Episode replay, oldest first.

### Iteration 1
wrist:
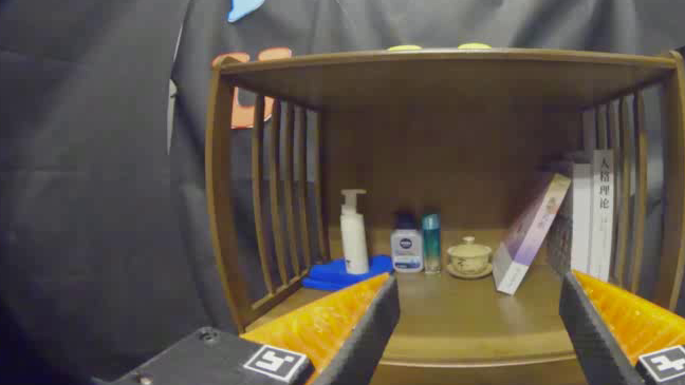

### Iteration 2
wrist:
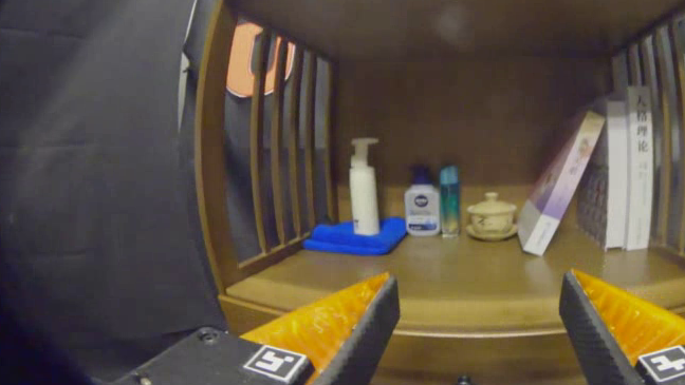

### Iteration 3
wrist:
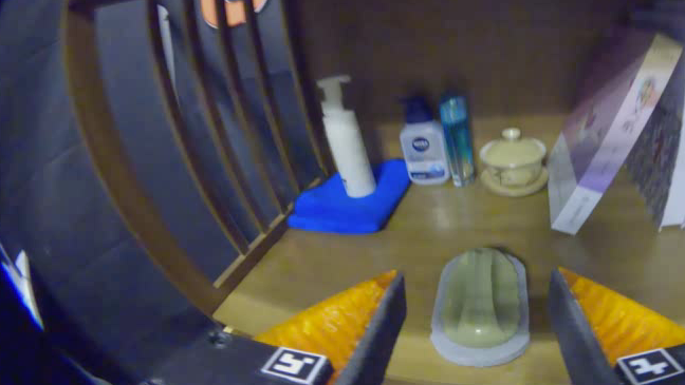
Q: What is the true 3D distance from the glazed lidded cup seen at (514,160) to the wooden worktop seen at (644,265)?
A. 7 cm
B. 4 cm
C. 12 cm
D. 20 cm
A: D
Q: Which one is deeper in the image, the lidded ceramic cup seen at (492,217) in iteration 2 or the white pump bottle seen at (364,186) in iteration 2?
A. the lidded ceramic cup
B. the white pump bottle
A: B
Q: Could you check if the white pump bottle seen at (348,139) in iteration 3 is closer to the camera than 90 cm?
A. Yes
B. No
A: A
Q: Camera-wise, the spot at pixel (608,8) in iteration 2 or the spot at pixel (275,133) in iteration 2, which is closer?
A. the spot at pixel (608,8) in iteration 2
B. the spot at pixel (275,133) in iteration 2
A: A
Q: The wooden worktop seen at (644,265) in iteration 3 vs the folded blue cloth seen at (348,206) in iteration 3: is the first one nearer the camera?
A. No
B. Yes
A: B
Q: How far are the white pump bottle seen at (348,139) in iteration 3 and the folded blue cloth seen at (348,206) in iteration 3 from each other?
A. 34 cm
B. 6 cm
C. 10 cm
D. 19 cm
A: C
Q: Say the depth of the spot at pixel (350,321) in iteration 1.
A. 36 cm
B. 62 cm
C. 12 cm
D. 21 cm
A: C
